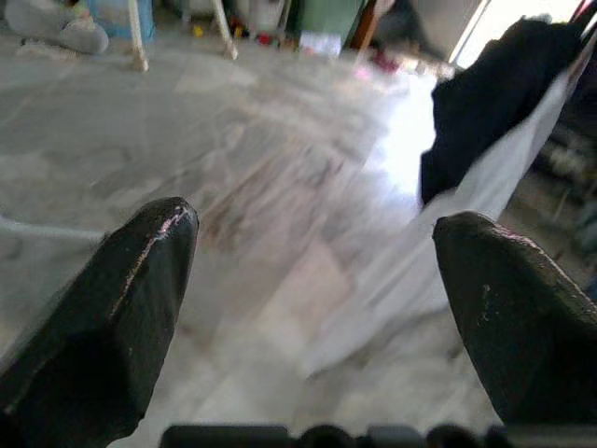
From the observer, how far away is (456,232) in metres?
0.092

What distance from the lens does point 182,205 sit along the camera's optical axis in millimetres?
94

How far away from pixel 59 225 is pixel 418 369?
98.7 centimetres

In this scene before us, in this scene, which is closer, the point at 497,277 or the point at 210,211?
the point at 497,277

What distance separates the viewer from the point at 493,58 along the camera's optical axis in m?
0.496

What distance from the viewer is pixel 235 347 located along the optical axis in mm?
873

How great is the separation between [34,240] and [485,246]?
1075 mm

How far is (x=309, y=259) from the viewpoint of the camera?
1114 mm

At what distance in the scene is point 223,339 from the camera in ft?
2.879

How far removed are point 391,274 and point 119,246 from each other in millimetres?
530

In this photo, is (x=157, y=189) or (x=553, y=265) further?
(x=157, y=189)

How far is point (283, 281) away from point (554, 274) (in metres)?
0.982

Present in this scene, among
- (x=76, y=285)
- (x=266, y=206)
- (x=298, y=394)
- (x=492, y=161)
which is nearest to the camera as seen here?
(x=76, y=285)

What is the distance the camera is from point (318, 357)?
90.9 centimetres

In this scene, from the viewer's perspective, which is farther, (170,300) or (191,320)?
(191,320)

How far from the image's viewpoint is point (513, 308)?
69 millimetres

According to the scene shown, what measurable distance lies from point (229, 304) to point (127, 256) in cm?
90.5

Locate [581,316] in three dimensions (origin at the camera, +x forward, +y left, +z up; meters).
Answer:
(0.059, -0.044, -0.015)

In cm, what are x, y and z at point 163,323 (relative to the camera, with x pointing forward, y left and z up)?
(7.7, 2.8, -2.1)

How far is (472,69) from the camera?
0.538 meters

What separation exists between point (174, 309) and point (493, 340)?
0.067 m

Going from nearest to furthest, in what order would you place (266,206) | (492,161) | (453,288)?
(453,288), (492,161), (266,206)

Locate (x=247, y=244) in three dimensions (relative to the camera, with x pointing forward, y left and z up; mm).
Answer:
(1083, 148, -74)
